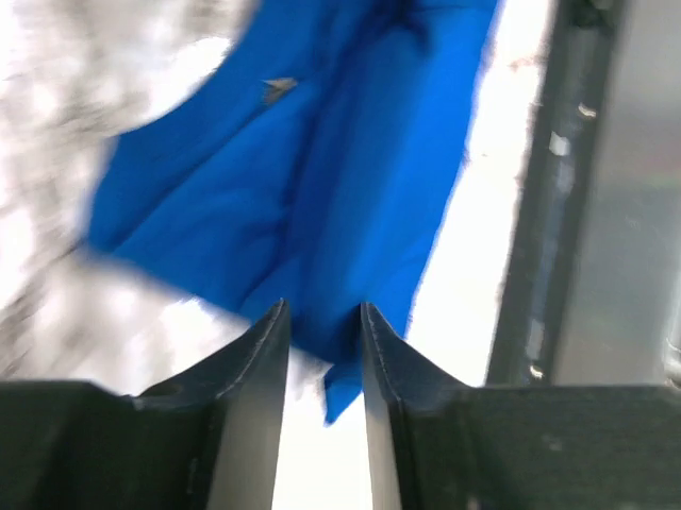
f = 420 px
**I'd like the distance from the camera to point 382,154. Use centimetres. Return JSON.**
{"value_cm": 17.1}

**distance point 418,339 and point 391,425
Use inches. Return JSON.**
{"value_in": 8.8}

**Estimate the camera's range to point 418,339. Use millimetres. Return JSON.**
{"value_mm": 279}

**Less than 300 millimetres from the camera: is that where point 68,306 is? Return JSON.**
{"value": true}

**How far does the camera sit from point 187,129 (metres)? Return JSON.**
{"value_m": 0.169}

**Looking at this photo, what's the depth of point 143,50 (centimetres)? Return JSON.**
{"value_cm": 15.7}

